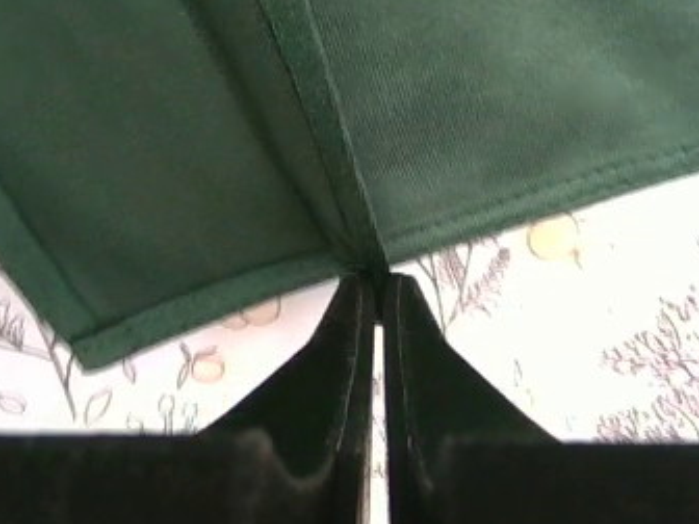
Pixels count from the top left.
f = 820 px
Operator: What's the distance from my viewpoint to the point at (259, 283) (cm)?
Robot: 15.9 cm or so.
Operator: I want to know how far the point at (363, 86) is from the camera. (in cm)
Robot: The camera is 13.7 cm from the point at (363, 86).
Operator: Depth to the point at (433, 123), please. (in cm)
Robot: Close to 14.3 cm.
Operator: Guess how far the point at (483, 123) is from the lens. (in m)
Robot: I'd say 0.143 m.
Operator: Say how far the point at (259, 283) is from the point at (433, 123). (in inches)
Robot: approx 1.8 in
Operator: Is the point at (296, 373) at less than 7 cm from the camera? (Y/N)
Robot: N
